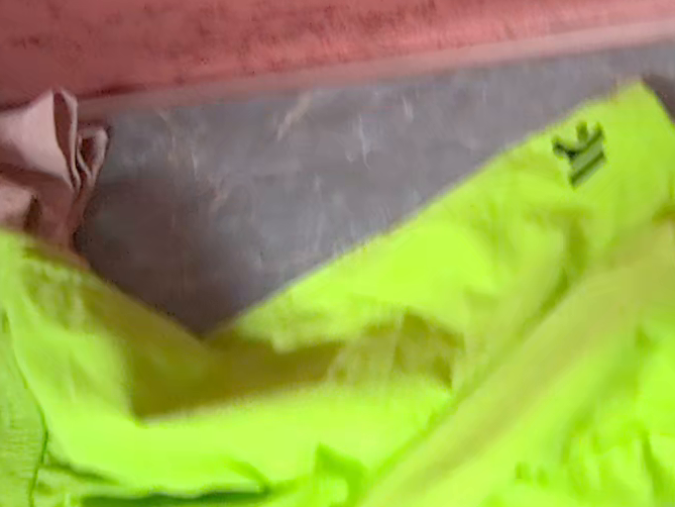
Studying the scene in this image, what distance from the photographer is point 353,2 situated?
1.650 ft

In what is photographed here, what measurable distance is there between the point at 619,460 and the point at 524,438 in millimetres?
47

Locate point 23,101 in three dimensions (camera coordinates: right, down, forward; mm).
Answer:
(-285, -138, 793)

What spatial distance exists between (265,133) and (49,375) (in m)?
0.216

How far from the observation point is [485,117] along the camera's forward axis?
435 mm

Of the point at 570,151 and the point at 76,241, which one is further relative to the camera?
the point at 76,241

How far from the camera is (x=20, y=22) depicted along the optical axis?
0.659 metres

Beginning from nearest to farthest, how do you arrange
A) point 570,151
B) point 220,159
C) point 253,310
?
point 570,151 < point 253,310 < point 220,159

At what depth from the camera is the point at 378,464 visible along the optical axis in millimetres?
348

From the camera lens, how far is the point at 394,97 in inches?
19.22

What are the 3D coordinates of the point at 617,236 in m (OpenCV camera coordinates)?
(0.151, -0.009, 0.344)

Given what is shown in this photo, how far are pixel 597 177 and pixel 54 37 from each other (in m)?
0.490

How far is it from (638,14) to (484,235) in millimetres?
169

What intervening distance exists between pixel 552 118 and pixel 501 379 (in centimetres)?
18.3

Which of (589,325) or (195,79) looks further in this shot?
(195,79)

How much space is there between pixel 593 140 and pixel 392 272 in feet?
0.447

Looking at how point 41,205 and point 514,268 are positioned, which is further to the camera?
point 41,205

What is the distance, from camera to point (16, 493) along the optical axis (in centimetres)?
49.7

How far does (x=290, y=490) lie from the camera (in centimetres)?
38.2

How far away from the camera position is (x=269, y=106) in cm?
55.7

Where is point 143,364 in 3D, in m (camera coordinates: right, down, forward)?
(-0.094, 0.056, 0.407)

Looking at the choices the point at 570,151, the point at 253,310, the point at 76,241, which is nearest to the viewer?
the point at 570,151

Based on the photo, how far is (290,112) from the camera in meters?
0.541
